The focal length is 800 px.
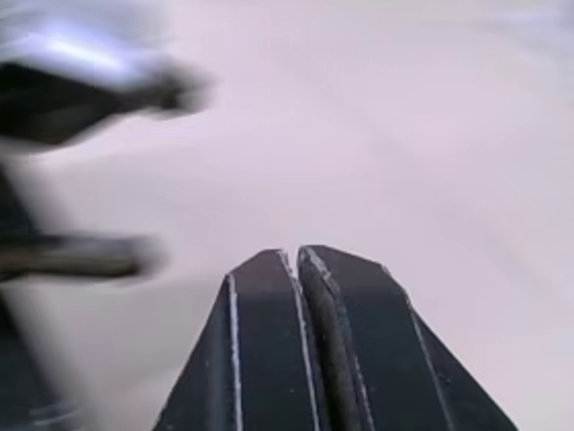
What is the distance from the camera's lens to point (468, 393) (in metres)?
0.07

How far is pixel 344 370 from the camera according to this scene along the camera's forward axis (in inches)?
2.77

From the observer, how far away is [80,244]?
0.22 metres

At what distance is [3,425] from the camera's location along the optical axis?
6.77 inches

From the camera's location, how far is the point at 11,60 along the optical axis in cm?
17.1

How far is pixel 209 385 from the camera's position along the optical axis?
69 mm

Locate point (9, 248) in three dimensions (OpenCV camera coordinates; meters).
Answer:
(-0.072, 0.009, 0.203)

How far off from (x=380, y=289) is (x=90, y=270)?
0.522 ft

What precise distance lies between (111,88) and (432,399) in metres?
0.13

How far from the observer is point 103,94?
183 millimetres

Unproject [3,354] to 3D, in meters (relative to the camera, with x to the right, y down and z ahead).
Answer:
(-0.070, 0.034, 0.191)

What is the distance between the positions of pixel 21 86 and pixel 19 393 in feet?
0.23

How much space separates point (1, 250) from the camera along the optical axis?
0.660ft

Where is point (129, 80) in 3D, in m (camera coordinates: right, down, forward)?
(-0.036, -0.030, 0.183)

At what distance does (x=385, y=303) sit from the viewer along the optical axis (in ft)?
0.26
